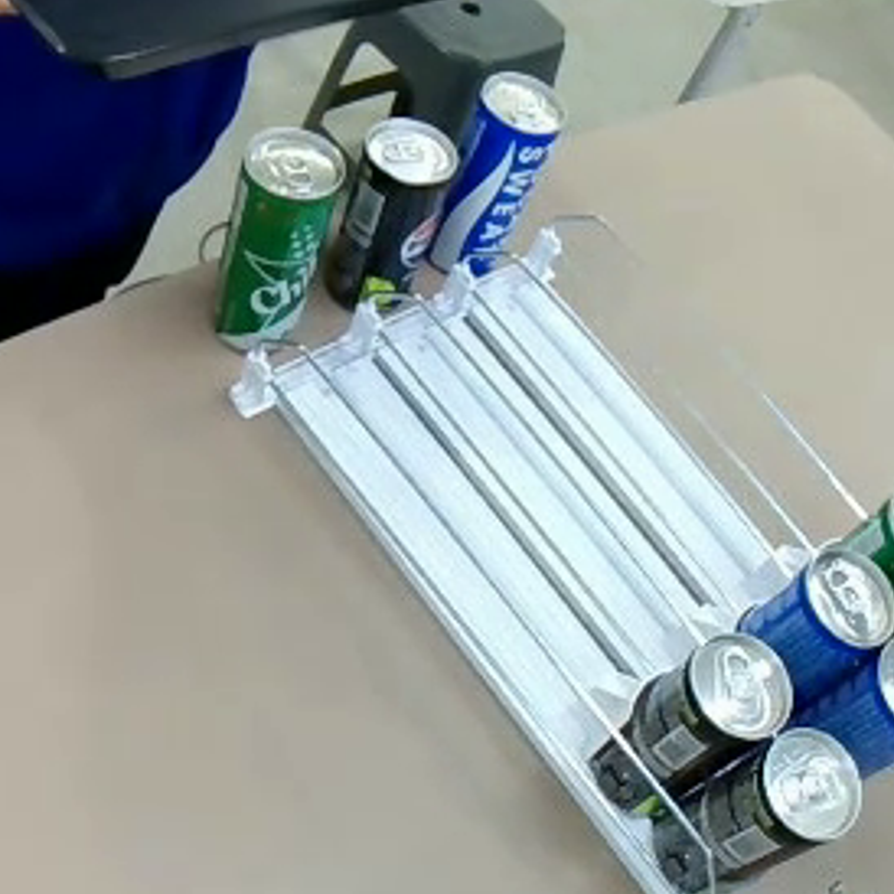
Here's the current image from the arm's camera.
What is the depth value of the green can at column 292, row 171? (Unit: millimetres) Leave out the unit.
562
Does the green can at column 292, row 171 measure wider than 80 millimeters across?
no
